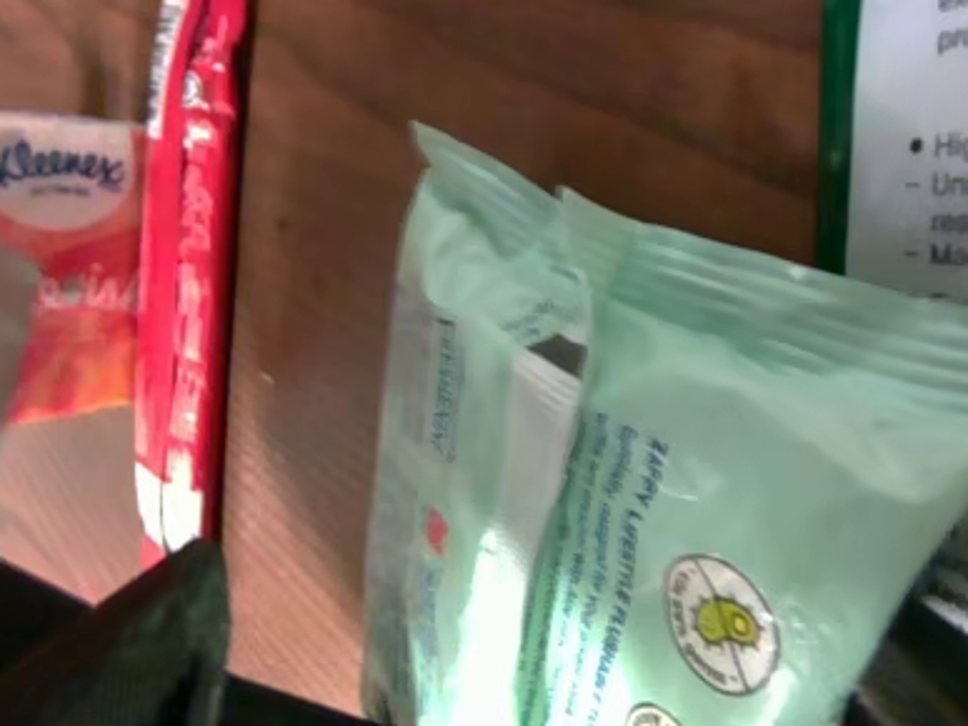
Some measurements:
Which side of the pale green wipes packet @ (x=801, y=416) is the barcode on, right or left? left
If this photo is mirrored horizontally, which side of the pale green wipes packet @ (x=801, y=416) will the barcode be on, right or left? right
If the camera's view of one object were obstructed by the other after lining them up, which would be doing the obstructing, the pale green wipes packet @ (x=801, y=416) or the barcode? the pale green wipes packet
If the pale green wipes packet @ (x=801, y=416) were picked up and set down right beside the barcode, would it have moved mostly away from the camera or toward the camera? away from the camera
